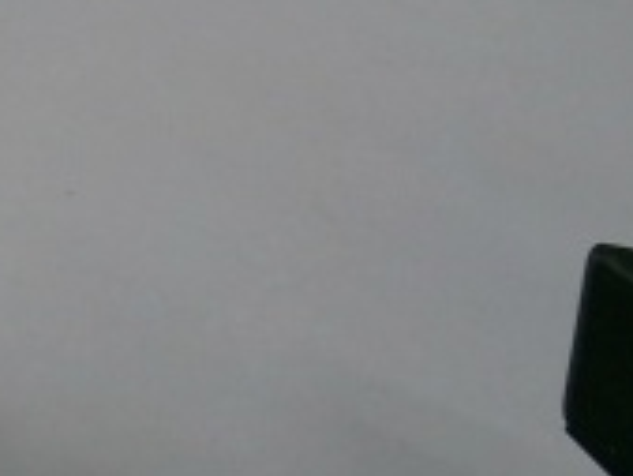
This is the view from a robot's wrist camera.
<question>Which is at a greater distance from the camera, point (338, 69) or point (286, 354)?</question>
<answer>point (338, 69)</answer>
<question>What's the camera's distance to point (39, 275)?</question>
<answer>16.1 cm</answer>
<question>is point (211, 466) nearer to camera compared to point (256, 13)
Write 1 for yes and 0 for no.</question>
<answer>1</answer>
<question>What depth would a depth sensor at the camera report for point (511, 241)?</question>
<answer>20.9 cm</answer>
<question>How far does point (177, 91) lie from the point of view of this shot?</question>
<answer>21.5 cm</answer>
<question>Point (338, 69) is how far from point (211, 466)?</question>
<answer>13.4 cm</answer>
<question>Judging from the image, how far is point (256, 13) from point (511, 241)?</question>
<answer>10.5 cm</answer>
